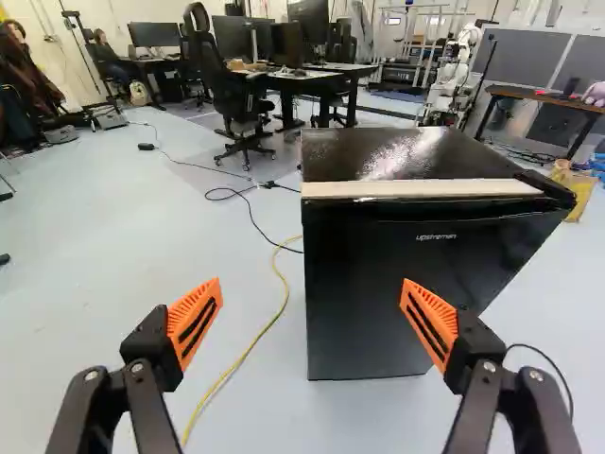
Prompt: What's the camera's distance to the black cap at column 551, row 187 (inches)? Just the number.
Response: 14.8

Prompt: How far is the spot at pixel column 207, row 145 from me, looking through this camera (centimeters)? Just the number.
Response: 286.2

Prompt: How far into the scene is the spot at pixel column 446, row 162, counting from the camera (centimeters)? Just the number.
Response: 47.5

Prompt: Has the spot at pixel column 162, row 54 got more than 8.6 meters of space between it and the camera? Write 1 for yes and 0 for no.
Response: 0

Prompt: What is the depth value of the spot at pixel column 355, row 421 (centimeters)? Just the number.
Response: 76.0

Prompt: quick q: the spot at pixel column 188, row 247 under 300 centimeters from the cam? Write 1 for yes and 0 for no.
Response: 1

